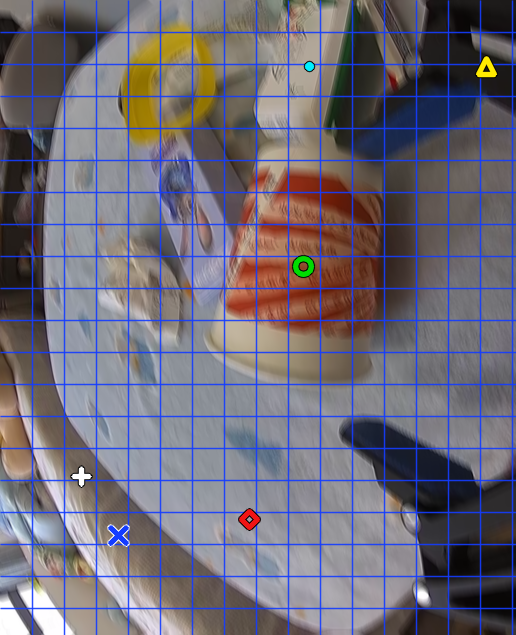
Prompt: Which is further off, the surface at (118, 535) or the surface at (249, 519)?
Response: surface at (118, 535)

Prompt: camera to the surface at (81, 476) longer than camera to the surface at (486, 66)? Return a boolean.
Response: True

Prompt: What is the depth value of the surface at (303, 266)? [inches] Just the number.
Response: 3.9

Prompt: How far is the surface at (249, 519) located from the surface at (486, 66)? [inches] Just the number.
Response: 12.0

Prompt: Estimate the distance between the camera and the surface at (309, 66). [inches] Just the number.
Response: 4.3

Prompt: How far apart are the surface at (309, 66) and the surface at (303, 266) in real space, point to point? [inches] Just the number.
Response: 3.9

